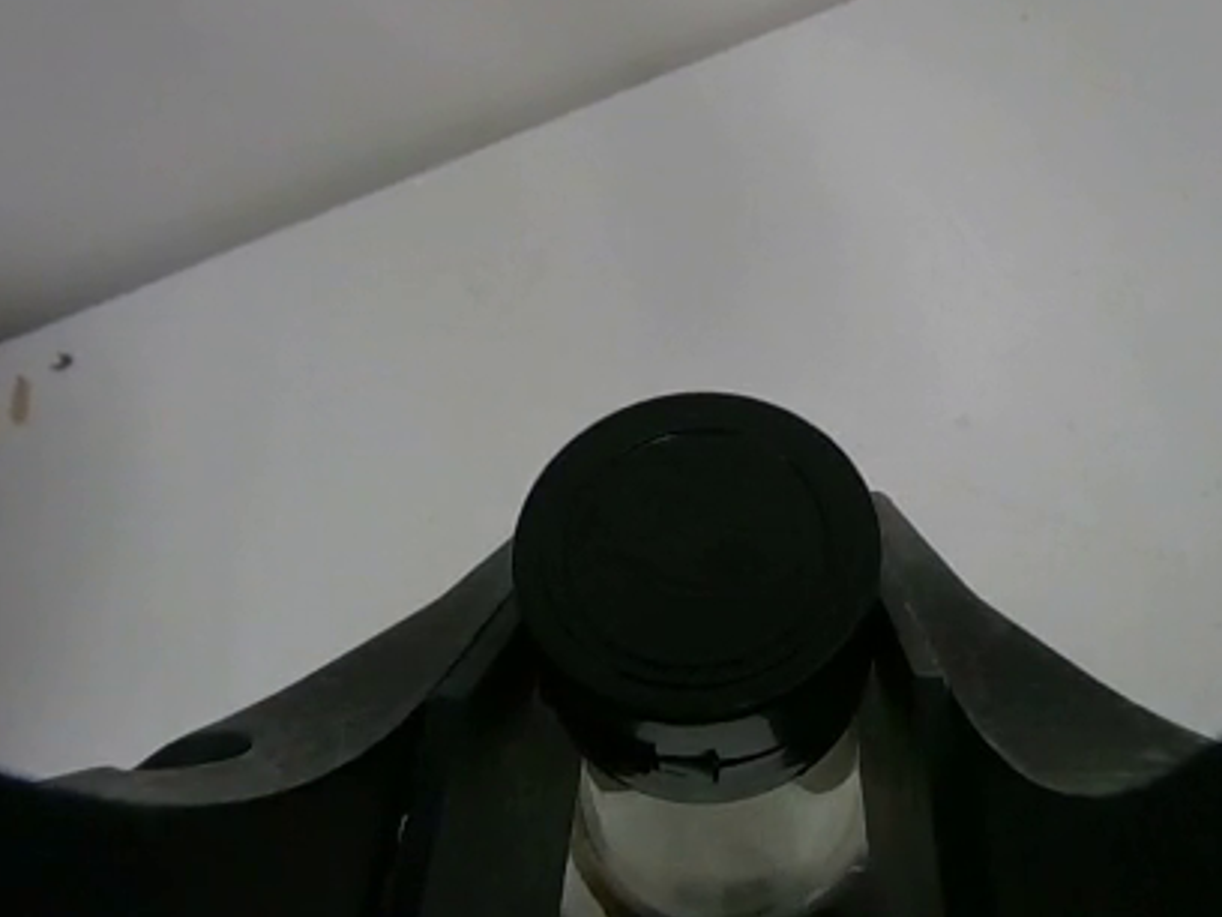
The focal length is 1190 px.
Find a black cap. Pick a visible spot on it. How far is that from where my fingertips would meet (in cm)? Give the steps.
Where the fingertips would meet: pixel (725, 521), depth ≈ 14.9 cm
Black cap: pixel (696, 540), depth ≈ 10.8 cm
Ahead = object depth - fingertip depth = 10.8 - 14.9 = -4.1 cm
Right of the fingertips ≈ -0.1 cm
Down from the fingertips ≈ -0.3 cm
Straight-line distance = √(ahead² + right² + down²) = √((-4.1)² + (-0.1)² + (-0.3)²) = 4.1 cm
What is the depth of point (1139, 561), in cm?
36.2
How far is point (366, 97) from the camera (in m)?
0.54
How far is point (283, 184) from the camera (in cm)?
56.1
